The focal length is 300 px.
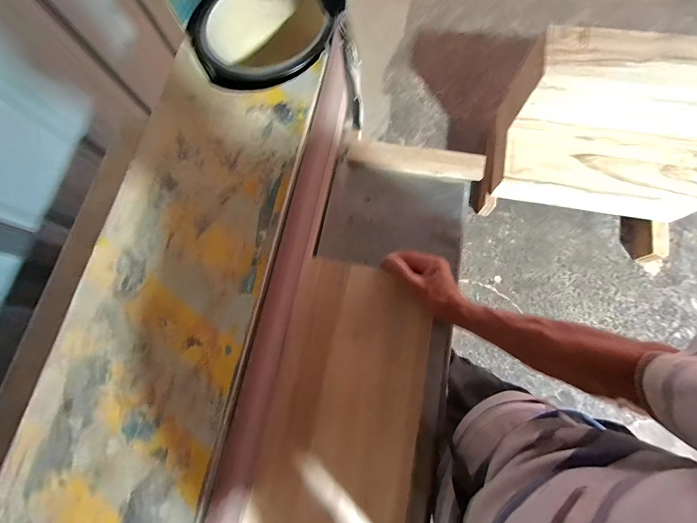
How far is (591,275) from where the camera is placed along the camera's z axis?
1.251m

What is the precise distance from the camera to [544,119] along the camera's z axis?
3.585 ft

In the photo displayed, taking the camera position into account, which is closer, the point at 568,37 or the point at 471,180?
the point at 471,180

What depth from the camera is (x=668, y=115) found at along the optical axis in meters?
0.986

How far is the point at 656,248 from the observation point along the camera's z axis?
3.845 ft

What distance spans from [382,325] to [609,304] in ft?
4.072

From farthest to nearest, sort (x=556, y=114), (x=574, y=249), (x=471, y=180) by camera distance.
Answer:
(x=574, y=249) → (x=556, y=114) → (x=471, y=180)

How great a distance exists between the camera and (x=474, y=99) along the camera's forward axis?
5.034 feet

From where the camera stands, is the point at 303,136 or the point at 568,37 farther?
the point at 568,37

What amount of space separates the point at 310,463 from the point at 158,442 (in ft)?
0.716

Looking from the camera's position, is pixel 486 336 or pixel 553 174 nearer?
pixel 486 336

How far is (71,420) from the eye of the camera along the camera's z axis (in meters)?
0.322

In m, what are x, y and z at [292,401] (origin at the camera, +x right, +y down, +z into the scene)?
(-0.086, 0.214, 0.460)

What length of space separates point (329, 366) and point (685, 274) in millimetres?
1554

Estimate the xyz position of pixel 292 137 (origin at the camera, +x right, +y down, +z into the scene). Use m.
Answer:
(-0.073, -0.159, 0.388)

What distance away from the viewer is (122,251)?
14.45 inches

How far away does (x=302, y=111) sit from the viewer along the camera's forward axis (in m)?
0.402

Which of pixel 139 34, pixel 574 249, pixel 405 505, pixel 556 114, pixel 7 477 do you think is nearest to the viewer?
pixel 7 477

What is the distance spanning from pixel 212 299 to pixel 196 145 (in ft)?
0.689

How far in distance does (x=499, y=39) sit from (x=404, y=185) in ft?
3.923

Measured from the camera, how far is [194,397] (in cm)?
31.6

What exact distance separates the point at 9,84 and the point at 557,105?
1549 millimetres

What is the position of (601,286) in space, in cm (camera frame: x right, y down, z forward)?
(103.8, 10.2, 123.7)
